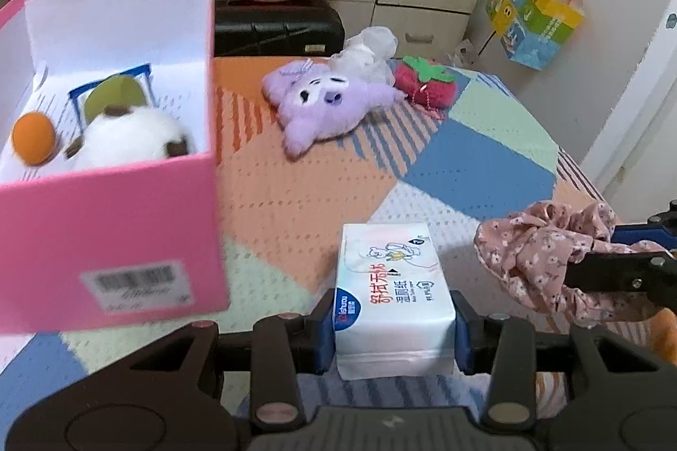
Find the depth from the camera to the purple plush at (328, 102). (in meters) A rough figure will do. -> 0.30 m.
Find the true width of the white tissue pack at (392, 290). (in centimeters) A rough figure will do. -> 4 cm.
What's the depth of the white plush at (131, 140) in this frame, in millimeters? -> 169 mm.
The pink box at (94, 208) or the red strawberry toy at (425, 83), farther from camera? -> The red strawberry toy.
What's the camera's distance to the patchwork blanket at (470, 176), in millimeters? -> 330 mm.
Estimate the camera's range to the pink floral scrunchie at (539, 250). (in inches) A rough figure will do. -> 7 in.
